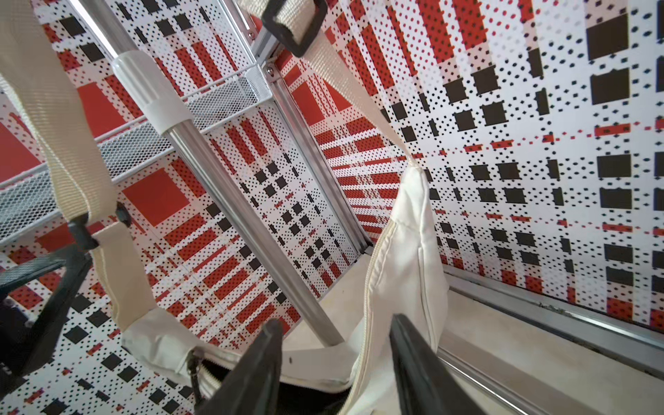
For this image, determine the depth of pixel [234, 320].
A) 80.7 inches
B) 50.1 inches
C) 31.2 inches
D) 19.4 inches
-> D
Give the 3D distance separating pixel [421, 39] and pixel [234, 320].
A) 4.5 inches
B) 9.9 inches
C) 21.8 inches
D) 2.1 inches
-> C
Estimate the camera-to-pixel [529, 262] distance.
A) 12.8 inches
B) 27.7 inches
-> A
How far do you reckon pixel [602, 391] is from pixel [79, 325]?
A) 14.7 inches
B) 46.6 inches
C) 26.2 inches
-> C
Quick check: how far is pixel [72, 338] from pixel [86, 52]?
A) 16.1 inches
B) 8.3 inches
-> A
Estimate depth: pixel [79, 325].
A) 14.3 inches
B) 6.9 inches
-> A
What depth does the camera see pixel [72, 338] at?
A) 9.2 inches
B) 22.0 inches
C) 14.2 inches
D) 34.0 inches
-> C
